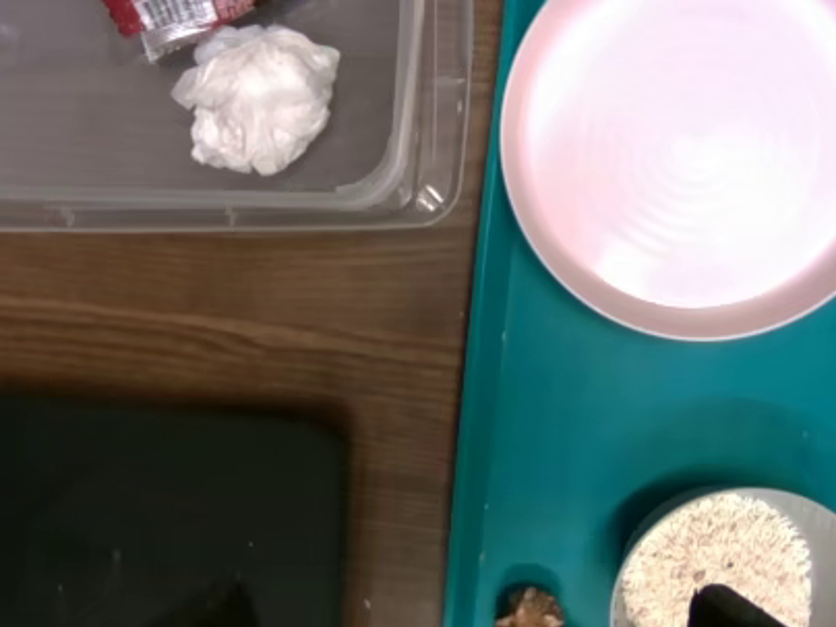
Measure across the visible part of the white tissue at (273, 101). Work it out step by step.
Physical size ≈ 7.3 cm
Edge pixels: (176, 83), (328, 112)
Size in the image = √((328 - 176)² + (112 - 83)²) = 155 px
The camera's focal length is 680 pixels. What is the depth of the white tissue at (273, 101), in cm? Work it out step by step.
Depth = focal length · physical size / size in the image = 680 · 7.3 / 155 = 32.0 cm
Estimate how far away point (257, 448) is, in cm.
35.0
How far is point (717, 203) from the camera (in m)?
0.321
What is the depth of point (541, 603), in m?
0.341
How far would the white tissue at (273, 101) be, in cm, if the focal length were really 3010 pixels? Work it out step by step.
Depth = focal length · physical size / size in the image = 3010 · 7.3 / 155 = 141.8 cm
